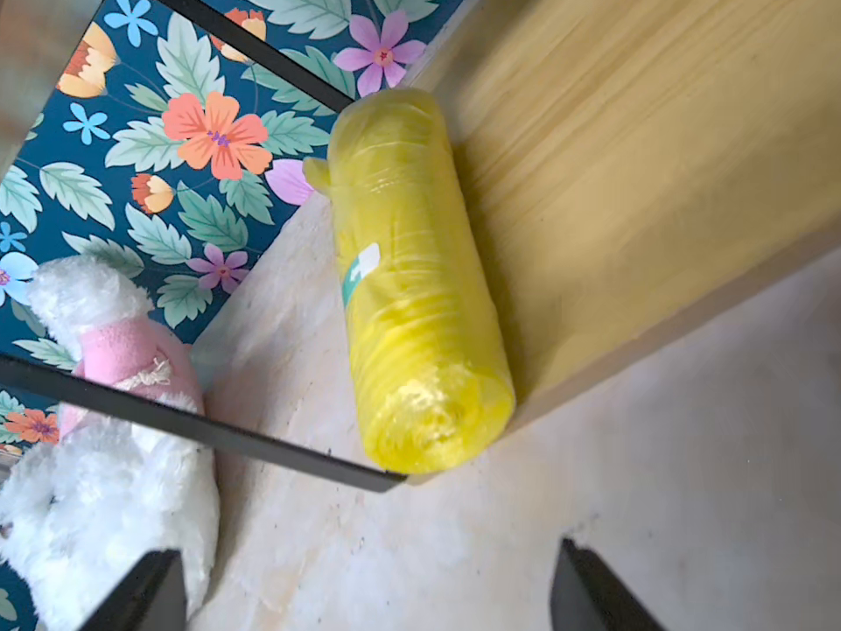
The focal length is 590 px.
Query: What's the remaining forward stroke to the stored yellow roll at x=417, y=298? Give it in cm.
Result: 8.5 cm
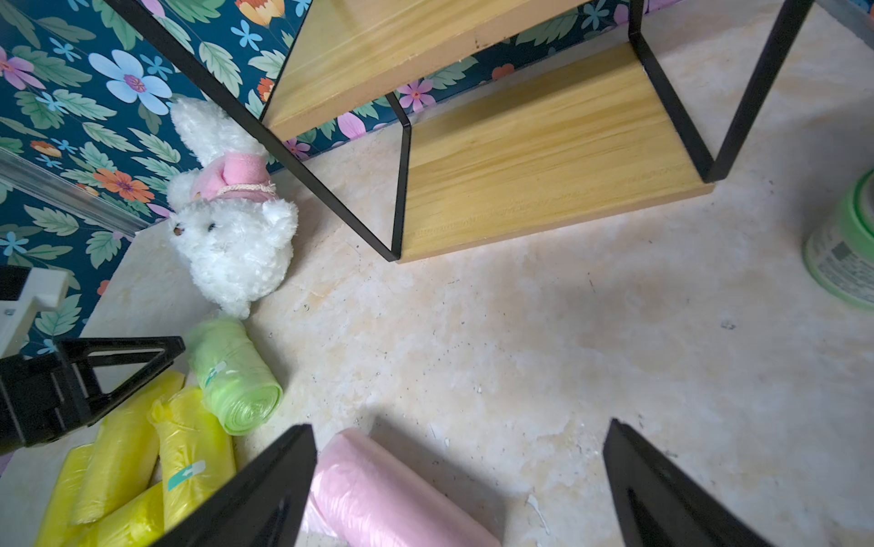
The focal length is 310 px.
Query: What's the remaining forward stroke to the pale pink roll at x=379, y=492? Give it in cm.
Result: 5.5 cm
